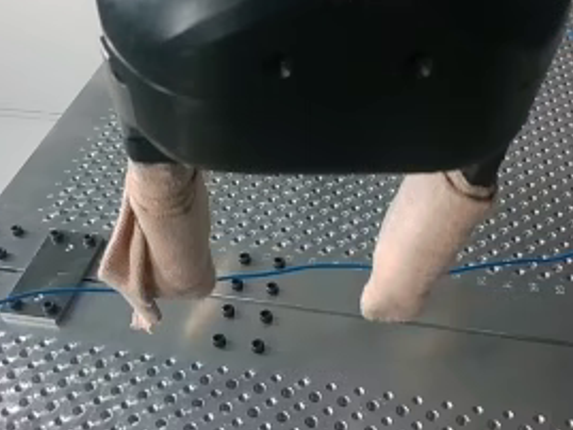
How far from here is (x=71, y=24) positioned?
1684 millimetres

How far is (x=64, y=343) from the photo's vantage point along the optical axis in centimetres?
48.7

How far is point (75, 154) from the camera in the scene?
0.674 m

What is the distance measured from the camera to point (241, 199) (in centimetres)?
61.9

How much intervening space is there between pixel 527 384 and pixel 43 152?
0.511 m

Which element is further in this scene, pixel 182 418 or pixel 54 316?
pixel 54 316

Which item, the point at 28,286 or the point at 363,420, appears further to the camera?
the point at 28,286

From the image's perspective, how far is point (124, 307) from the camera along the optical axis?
514mm

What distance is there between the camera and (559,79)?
2.558 feet

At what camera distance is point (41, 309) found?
0.505 metres

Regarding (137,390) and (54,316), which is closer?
(137,390)

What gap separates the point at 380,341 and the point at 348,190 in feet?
0.602

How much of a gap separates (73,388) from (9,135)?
159.6 centimetres

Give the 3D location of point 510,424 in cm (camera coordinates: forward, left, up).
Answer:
(43.7, -14.9, -14.1)

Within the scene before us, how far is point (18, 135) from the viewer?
186.8cm

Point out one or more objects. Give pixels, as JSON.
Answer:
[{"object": "cable", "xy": [550, 258]}]

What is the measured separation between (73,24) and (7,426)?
4.754ft

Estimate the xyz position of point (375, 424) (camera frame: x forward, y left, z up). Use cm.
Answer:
(43.5, -6.0, -14.1)
